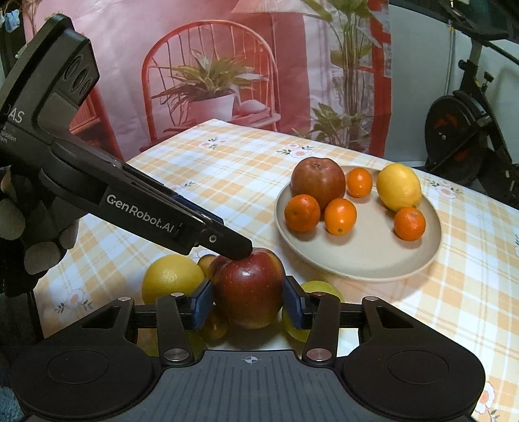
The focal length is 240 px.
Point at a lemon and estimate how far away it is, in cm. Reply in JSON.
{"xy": [399, 187], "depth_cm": 23.4}
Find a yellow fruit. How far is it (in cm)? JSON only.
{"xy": [169, 276], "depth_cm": 18.0}
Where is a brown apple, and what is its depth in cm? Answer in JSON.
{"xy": [318, 180], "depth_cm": 25.1}
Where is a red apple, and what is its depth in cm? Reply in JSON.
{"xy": [250, 289], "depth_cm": 13.2}
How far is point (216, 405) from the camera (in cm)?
4.0
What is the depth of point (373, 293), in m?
0.20
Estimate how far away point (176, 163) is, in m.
0.46
